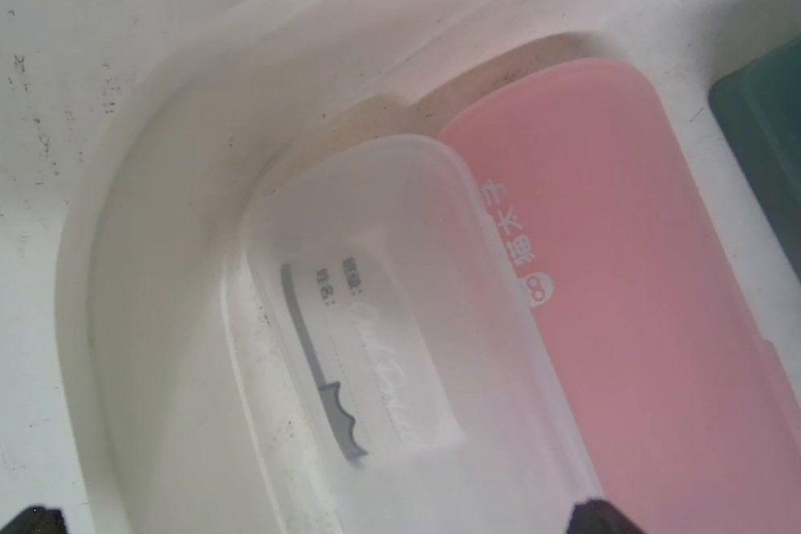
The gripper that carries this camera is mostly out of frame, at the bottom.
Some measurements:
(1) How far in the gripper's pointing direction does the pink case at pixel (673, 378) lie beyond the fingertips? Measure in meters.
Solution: 0.067 meters along the approach axis.
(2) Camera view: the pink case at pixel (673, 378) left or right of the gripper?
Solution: Easy: right.
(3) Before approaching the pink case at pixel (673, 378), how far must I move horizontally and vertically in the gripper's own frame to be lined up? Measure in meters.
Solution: Move 0.110 meters to the right and 0.028 meters down.
